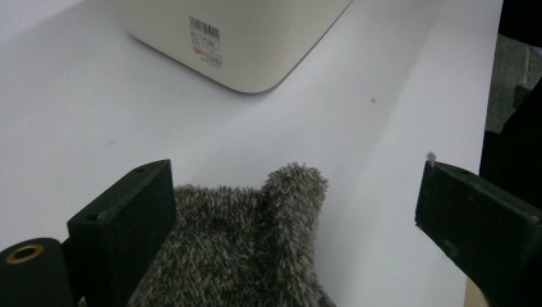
<question>Quick check: how far is the cloth at (256, 250) from point (215, 47)? Give it in centimeters. Leave out the unit.</question>
<answer>14.4</answer>
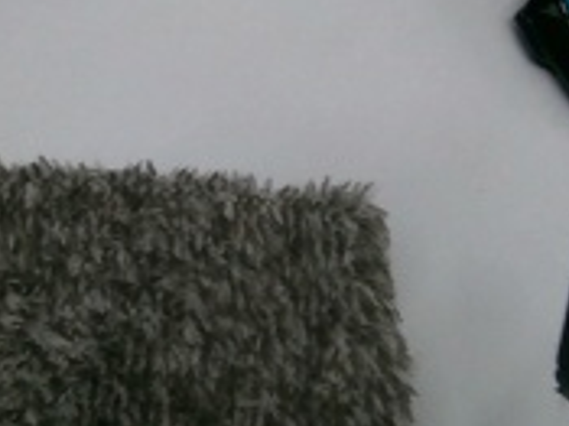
<question>Quick check: how far is point (323, 199) from the grey shaggy mat square at (118, 369)? Give it in centimeters. Leave out the unit.</question>
<answer>5.0</answer>
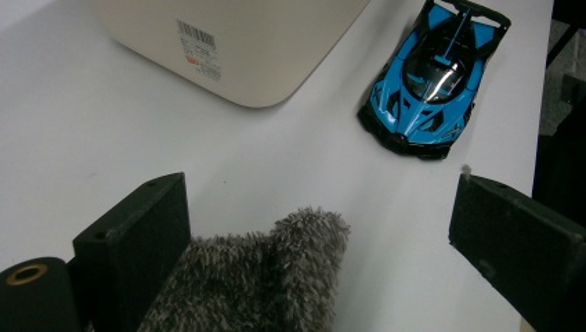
<question>Quick check: how far is the car at (433, 79) from the grey fuzzy cloth at (263, 275)? Give it in centimeters. Leave out the unit.</question>
<answer>17.5</answer>
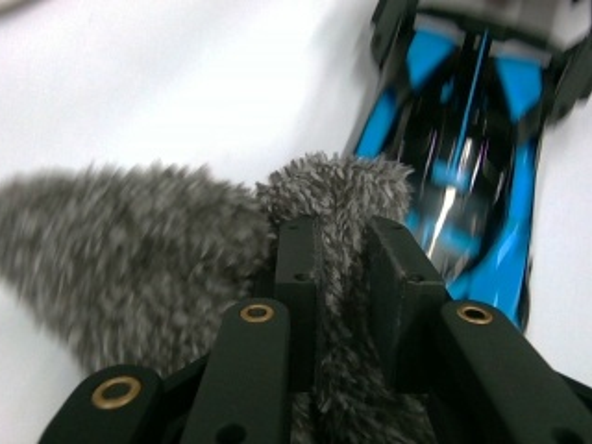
<question>Quick check: how far is point (348, 348) from point (228, 278)? Give it in centimeters. Leave out the unit.</question>
<answer>3.0</answer>
